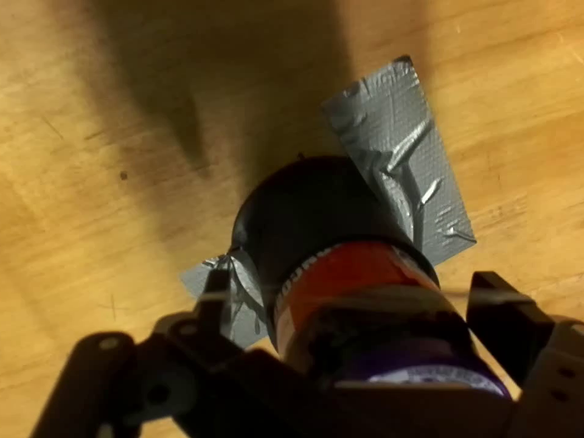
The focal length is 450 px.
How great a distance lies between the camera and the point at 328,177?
0.228m

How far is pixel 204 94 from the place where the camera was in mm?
215

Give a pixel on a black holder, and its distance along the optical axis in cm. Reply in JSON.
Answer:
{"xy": [306, 201], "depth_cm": 21.6}

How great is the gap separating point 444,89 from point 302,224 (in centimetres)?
10.5

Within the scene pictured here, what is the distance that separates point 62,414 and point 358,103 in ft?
0.630

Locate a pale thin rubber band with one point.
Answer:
(455,294)

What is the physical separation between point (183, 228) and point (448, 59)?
6.40 inches

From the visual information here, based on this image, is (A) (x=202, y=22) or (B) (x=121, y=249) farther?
(B) (x=121, y=249)

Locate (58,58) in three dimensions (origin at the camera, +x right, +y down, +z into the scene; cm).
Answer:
(-10.6, -7.3, 19.7)

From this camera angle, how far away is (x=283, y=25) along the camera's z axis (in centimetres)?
20.7

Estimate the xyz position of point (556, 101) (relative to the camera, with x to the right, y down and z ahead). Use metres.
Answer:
(0.141, -0.063, 0.248)

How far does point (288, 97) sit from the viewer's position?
0.729 feet

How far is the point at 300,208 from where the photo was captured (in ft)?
0.697

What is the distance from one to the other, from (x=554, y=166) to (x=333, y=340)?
192 millimetres

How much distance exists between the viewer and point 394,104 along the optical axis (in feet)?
0.763

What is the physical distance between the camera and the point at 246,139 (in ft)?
0.749

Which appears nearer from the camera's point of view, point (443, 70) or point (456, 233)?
point (443, 70)

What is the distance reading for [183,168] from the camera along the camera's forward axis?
0.230 m

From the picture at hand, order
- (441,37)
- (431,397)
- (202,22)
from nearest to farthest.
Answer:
(431,397) < (202,22) < (441,37)
